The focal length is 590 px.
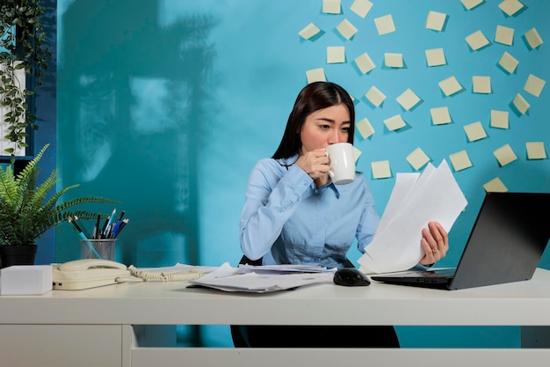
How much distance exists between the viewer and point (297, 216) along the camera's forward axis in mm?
1680

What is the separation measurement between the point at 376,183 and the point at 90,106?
1.19 meters

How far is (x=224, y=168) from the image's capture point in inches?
93.3

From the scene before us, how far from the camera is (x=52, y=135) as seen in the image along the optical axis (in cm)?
240

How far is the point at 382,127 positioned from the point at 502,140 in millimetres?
475

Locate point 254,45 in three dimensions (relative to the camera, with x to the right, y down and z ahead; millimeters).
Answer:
(-83, -553, 2377)

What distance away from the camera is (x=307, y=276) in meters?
1.13

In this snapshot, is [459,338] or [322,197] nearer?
[322,197]

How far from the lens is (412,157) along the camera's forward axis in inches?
92.4

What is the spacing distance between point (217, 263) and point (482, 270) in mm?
1441

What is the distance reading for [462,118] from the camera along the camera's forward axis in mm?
2354

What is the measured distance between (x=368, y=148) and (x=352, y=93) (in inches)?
8.9

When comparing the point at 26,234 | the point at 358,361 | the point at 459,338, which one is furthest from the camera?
the point at 459,338

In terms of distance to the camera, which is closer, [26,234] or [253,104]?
[26,234]

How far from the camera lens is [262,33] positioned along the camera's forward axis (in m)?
2.38

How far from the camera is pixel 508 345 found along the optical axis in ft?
7.58

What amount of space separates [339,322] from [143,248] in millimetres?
1624

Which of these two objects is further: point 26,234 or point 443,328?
point 443,328

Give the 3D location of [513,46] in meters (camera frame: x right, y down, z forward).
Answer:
(0.95, -0.55, 2.36)

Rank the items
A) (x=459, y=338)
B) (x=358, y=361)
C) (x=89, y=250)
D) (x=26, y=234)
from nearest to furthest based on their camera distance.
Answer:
(x=358, y=361) < (x=26, y=234) < (x=89, y=250) < (x=459, y=338)

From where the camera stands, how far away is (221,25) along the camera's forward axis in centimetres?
239

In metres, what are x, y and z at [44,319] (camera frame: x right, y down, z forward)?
(-0.36, 0.21, 0.92)

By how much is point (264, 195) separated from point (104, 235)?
1.76ft
